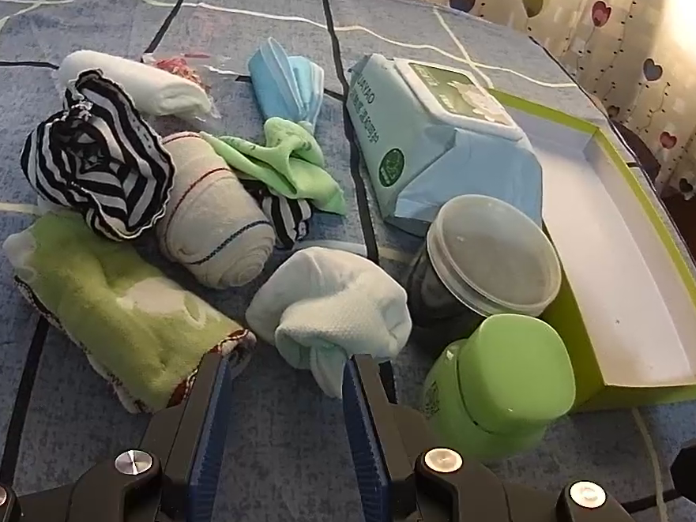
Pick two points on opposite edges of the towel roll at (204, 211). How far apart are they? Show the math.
Real size ≈ 4.7 cm
Edge pixels: (159, 245), (241, 184)
Apparent size = √((241 - 159)² + (245 - 184)²) = 102 px
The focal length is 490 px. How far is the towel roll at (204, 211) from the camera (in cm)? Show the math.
Distance from the camera = focal length · real size / apparent size = 490 · 4.7 / 102 = 22.6 cm
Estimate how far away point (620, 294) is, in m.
0.290
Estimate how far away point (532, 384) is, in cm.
16.4
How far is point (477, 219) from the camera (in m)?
0.222
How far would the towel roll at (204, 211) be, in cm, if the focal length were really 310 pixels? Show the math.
Distance from the camera = focal length · real size / apparent size = 310 · 4.7 / 102 = 14.3 cm
